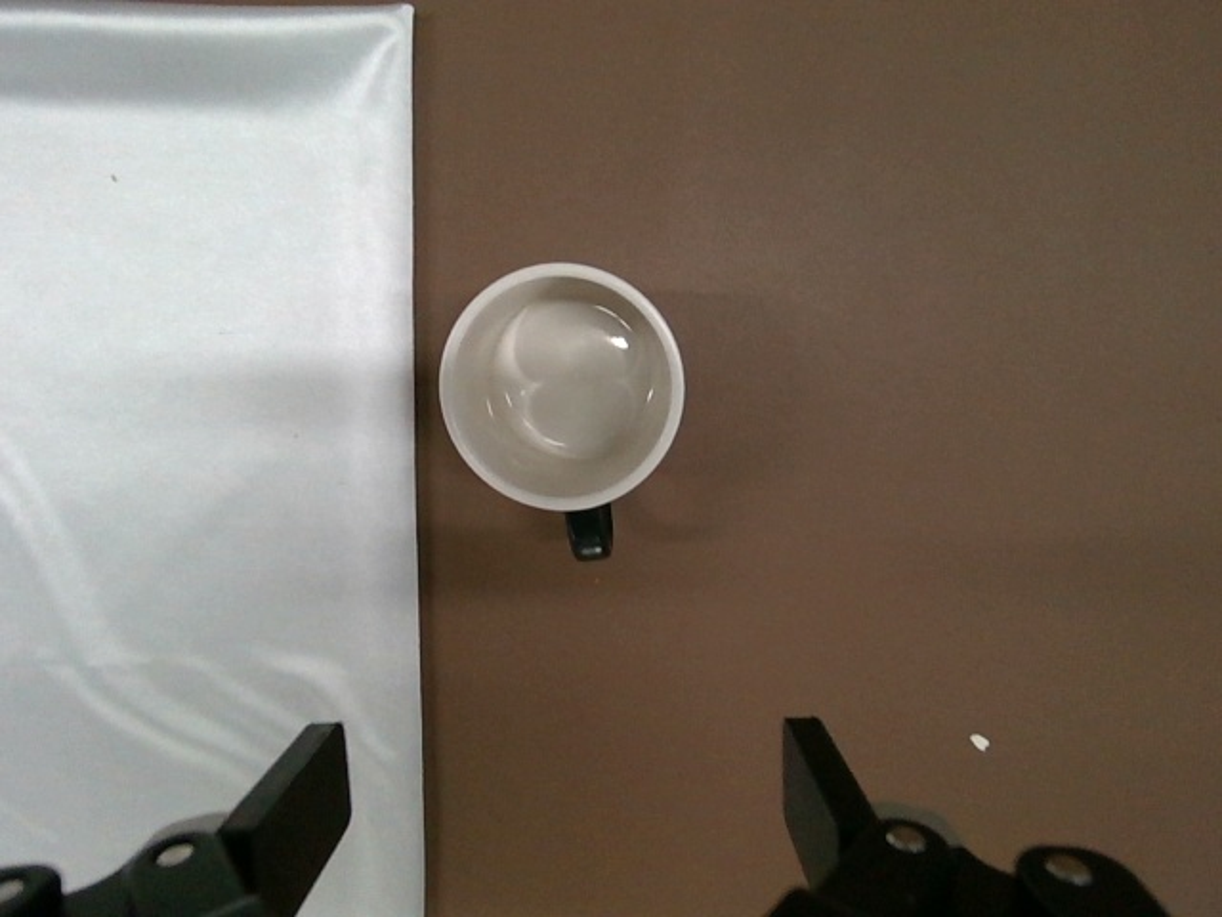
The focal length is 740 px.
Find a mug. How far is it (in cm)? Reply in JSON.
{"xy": [564, 388], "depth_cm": 36.9}
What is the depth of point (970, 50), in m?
0.336
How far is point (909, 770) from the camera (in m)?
0.401
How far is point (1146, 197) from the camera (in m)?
0.345
